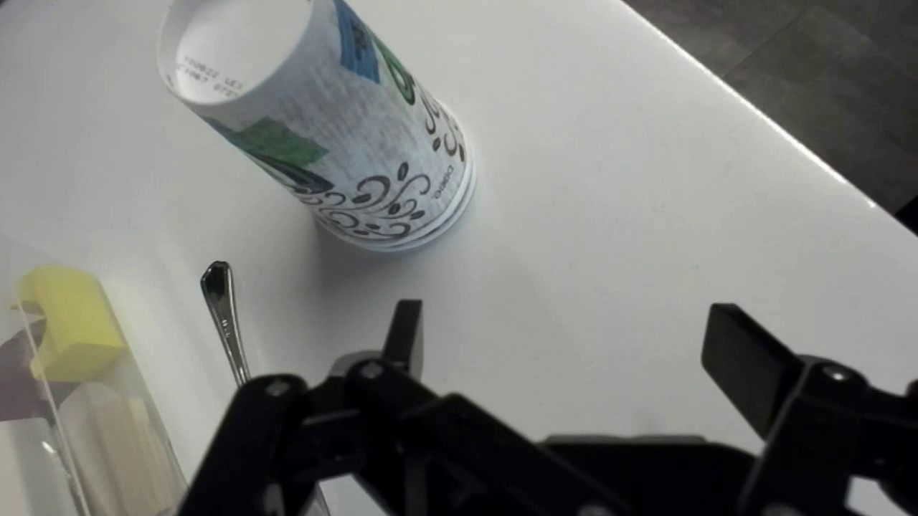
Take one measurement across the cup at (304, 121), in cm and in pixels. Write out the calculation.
Real span: about 6.3 cm
Endpoints: (263, 169), (378, 39)
Apparent span = sqrt((378 - 263)^2 + (169 - 39)^2) = 174 px
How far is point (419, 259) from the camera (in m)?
0.26
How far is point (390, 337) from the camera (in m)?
0.13
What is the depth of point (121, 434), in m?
0.29
